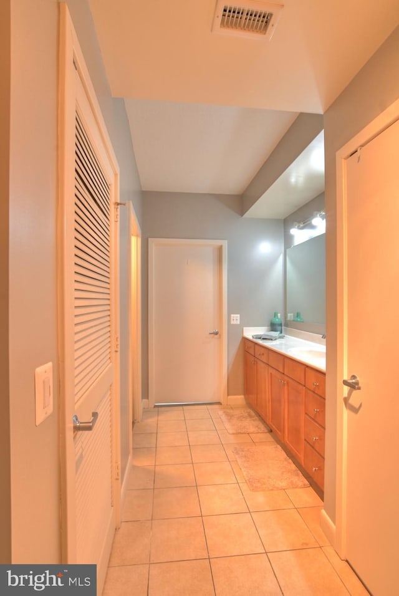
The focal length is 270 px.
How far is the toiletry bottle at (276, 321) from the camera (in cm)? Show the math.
Edge pixels: (276, 312), (276, 332)
Real span ~ 26.0 cm
Span in the image = 332 - 312 = 20 px
Distance = focal length * real span / span in the image = 270 * 26.0 / 20 = 351.0 cm
